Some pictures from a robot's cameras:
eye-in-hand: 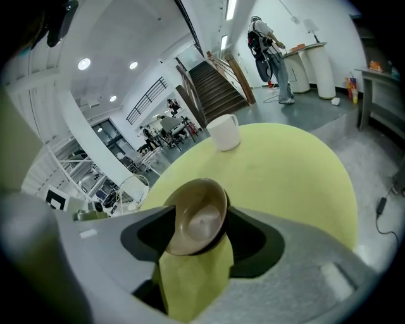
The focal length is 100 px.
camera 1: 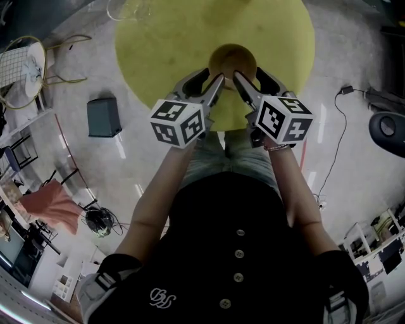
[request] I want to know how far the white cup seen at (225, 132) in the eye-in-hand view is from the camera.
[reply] 25.6 cm
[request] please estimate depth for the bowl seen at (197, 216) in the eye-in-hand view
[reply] 12.7 cm
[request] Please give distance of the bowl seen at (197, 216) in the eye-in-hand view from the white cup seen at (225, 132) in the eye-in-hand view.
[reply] 21.7 cm
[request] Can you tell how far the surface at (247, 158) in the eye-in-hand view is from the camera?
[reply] 22.5 cm
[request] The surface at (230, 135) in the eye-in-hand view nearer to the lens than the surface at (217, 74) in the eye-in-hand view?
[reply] yes
